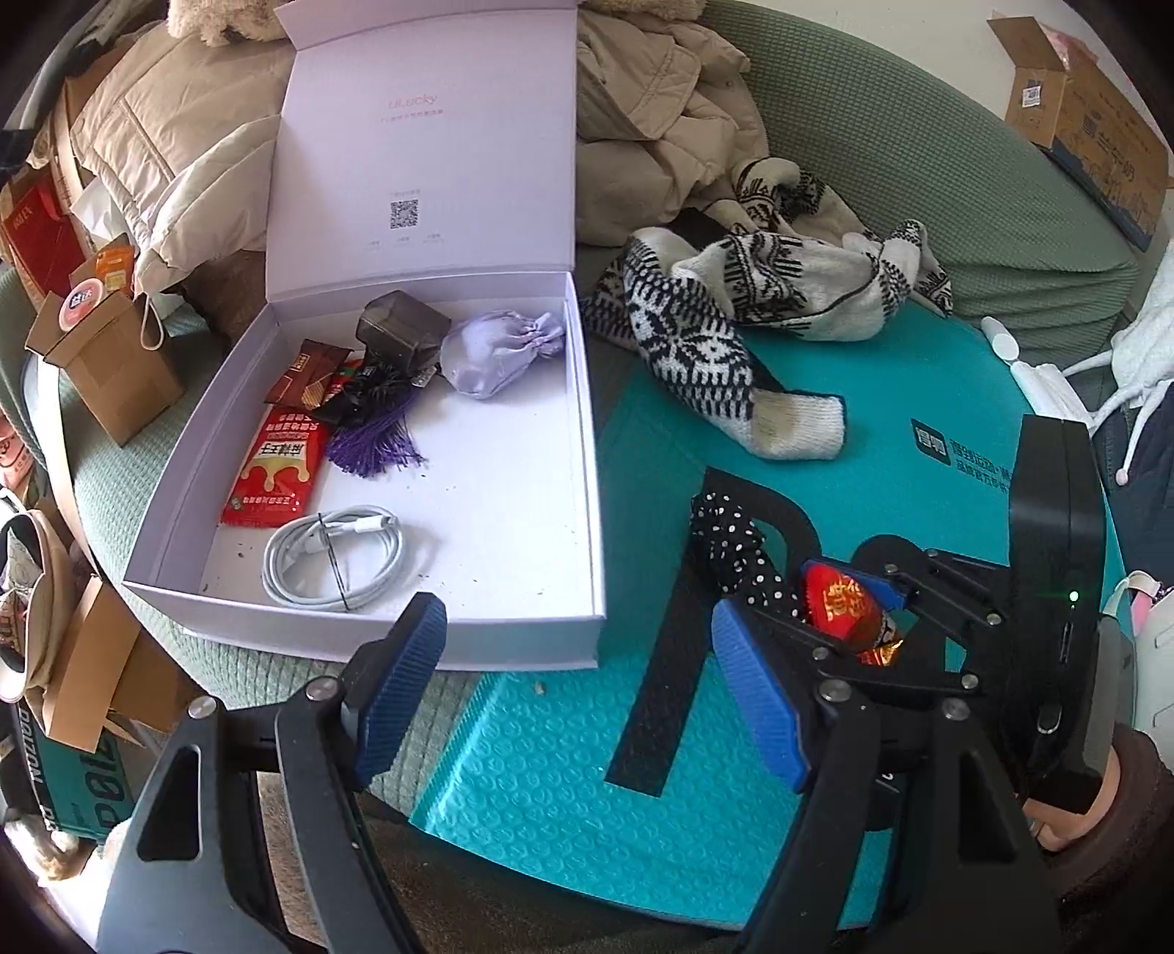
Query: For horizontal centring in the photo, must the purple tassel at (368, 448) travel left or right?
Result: right
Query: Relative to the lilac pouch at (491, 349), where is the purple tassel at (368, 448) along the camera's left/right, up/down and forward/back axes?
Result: left: 67 mm, down: 57 mm and back: 17 mm
